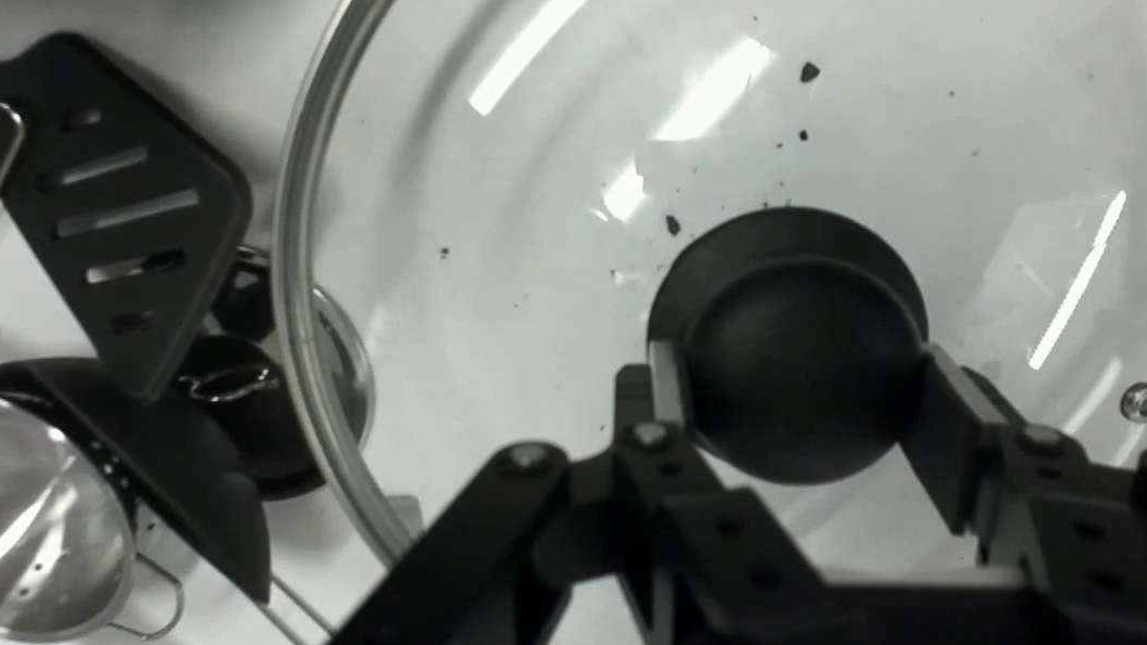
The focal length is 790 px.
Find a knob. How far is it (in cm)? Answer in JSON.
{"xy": [795, 347], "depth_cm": 16.1}
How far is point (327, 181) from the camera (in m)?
0.259
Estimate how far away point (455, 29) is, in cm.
24.3
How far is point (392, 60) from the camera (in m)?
0.247
